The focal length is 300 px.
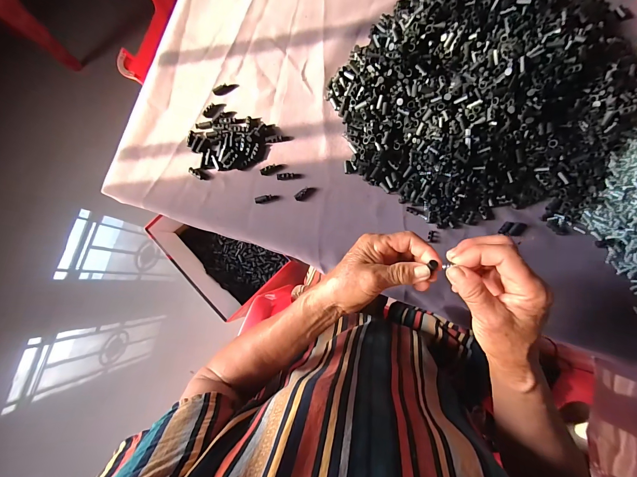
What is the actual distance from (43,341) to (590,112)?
9.761ft

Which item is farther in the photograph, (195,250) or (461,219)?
(195,250)

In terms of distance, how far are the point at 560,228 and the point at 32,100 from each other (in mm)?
1951

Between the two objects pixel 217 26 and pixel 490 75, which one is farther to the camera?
pixel 217 26

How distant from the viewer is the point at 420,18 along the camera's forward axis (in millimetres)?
397

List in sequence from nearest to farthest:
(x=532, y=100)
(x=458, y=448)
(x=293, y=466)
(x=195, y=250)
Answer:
(x=293, y=466) → (x=458, y=448) → (x=532, y=100) → (x=195, y=250)

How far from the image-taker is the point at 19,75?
121.2 cm

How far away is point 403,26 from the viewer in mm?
402

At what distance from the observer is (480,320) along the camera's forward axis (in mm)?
254

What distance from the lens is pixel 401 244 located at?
29.6 cm

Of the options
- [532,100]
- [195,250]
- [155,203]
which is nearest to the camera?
[532,100]

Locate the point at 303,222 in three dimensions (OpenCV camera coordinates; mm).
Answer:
(-21, -23, 421)

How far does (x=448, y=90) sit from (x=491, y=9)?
115 millimetres

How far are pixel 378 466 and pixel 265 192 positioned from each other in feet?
1.112

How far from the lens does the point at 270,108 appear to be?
449 millimetres

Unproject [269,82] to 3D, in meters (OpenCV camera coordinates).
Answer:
(-0.075, -0.237, 0.452)

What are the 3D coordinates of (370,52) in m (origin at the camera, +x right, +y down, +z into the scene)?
(0.072, -0.258, 0.412)

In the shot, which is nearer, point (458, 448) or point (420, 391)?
point (458, 448)

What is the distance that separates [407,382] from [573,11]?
0.506 metres

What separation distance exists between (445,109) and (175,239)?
0.783 metres

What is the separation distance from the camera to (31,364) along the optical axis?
6.752ft

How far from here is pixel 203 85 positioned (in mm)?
467

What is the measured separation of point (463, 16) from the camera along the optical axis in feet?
1.287
